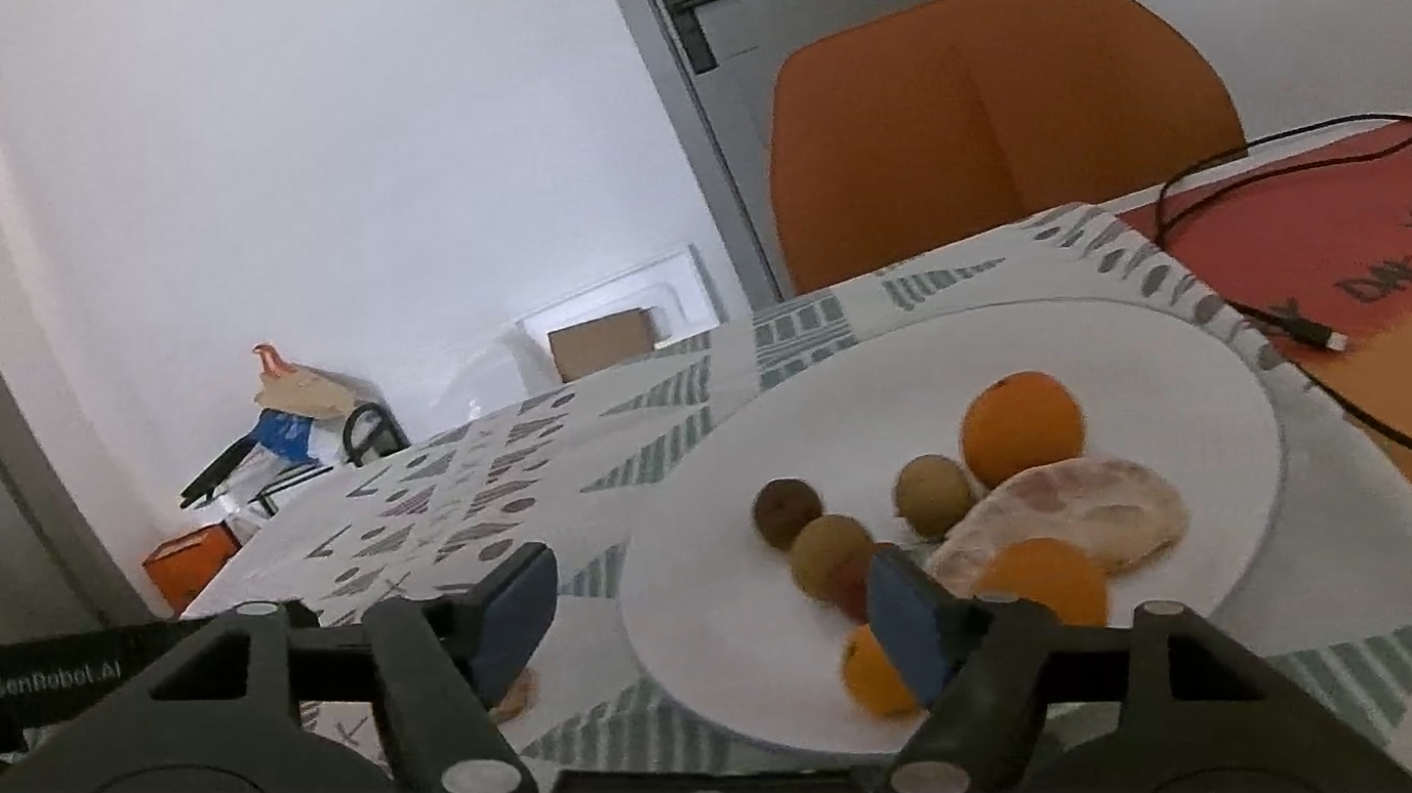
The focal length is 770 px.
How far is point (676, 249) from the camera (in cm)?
175.2
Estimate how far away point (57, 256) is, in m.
1.84
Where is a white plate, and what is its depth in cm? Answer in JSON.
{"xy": [717, 622], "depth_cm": 23.0}
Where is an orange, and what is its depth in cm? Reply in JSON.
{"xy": [1024, 423], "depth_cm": 22.8}
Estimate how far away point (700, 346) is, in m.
0.51
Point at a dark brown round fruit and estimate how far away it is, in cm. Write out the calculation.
Location: (785, 506)
Opposite edges: (760, 534), (809, 485)
Size in pixels = sqrt((809 - 760)^2 + (534 - 485)^2) = 69 px
Actual size ≈ 2.4 cm
Depth = focal length * actual size / size in pixels = 770 * 2.4 / 69 = 26.8 cm
